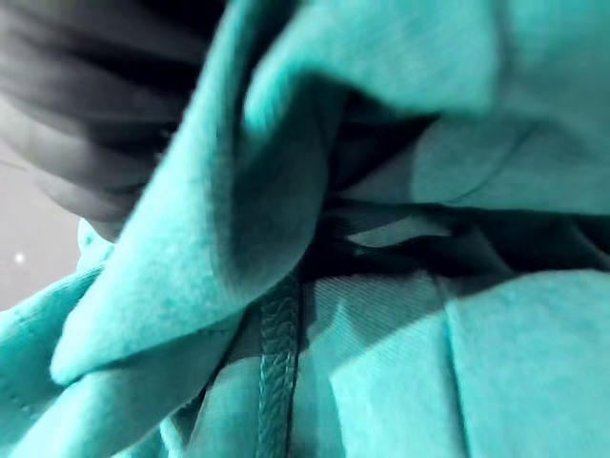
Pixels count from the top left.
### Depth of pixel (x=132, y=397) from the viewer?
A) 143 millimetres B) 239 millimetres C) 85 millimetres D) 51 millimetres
D)

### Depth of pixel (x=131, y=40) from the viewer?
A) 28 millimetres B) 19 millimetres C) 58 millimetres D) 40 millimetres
D)

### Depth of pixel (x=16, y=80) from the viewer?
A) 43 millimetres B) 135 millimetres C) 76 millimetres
A)

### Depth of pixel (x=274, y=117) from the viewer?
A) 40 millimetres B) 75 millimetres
A)

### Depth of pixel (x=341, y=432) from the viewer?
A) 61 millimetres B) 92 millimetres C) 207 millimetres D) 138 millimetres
A)

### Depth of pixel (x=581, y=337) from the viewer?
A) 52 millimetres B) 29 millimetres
A)

